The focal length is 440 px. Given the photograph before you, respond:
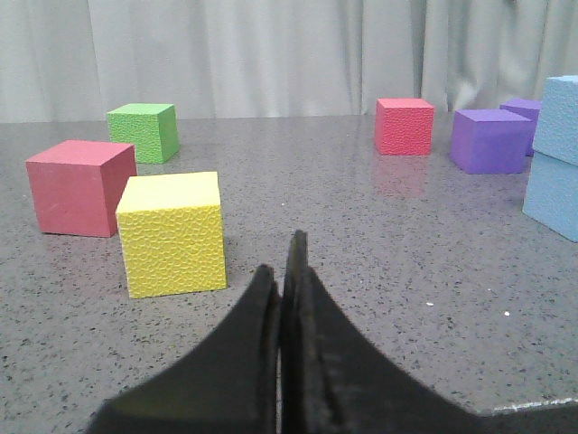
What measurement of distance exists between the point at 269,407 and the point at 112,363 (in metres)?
0.185

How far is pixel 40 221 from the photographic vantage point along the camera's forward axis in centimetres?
35.7

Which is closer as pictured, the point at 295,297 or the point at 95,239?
the point at 295,297

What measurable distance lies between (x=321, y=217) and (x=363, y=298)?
123 mm

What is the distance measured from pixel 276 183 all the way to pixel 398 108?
0.186 m

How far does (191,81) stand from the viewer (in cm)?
74.9

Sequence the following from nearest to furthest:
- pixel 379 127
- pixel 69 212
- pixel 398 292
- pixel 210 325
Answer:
pixel 210 325
pixel 398 292
pixel 69 212
pixel 379 127

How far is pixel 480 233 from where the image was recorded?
1.176ft

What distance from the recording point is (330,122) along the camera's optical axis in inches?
29.04

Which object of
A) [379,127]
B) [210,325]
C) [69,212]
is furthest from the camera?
[379,127]

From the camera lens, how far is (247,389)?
0.208 ft

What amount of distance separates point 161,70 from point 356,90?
0.334m

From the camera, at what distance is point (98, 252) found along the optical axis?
333 millimetres

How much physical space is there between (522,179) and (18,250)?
475 mm

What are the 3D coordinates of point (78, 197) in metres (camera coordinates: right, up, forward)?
(-0.163, 0.000, 0.344)

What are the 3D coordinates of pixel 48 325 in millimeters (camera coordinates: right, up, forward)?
(-138, -73, 255)

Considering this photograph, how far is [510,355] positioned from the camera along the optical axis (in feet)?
0.757

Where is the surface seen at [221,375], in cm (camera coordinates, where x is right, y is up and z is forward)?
(-1.0, -2.7, 6.7)

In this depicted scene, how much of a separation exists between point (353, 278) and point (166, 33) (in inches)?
22.76

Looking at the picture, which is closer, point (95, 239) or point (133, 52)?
point (95, 239)

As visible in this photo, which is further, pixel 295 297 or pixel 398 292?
pixel 398 292

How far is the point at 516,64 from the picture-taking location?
804mm

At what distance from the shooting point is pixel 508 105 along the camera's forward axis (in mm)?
553
